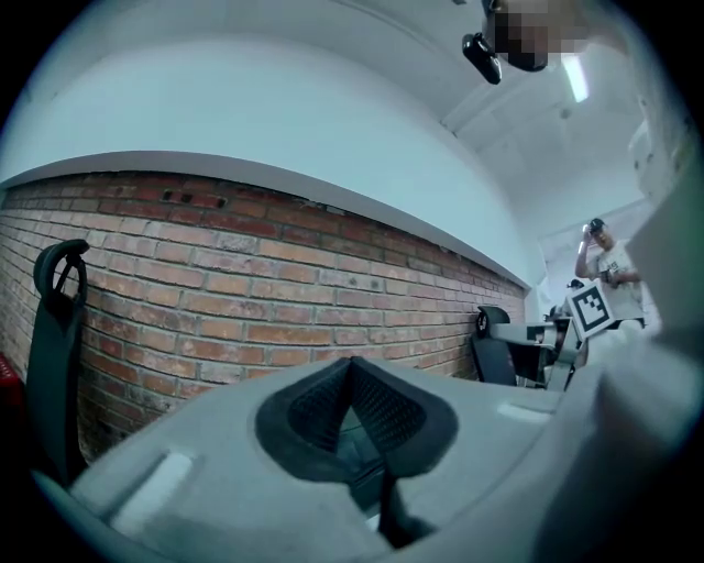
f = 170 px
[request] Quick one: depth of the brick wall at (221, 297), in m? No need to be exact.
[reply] That's 0.36 m.
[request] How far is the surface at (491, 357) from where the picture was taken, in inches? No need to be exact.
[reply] 26 in from the camera.
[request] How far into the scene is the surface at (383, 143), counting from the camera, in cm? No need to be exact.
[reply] The depth is 56 cm.
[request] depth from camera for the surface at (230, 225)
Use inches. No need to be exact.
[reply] Around 16 in.
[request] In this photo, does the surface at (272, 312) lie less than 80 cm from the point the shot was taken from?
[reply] Yes
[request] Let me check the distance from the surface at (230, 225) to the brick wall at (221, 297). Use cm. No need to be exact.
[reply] Looks like 20 cm.
